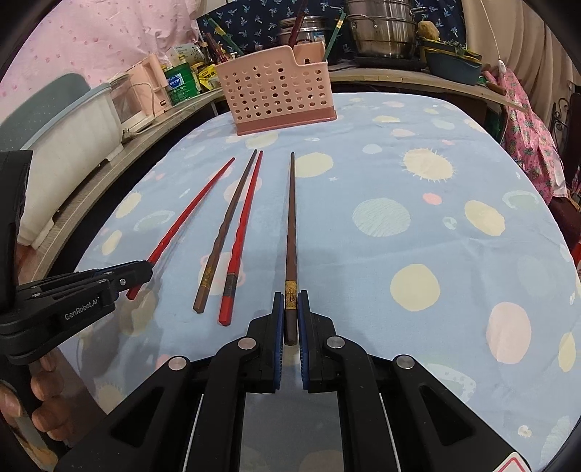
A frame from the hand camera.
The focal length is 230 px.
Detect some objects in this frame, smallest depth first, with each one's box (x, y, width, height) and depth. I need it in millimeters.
- pink plastic basket: [216, 42, 121, 93]; 299 mm
- yellow package: [198, 64, 19, 26]; 797 mm

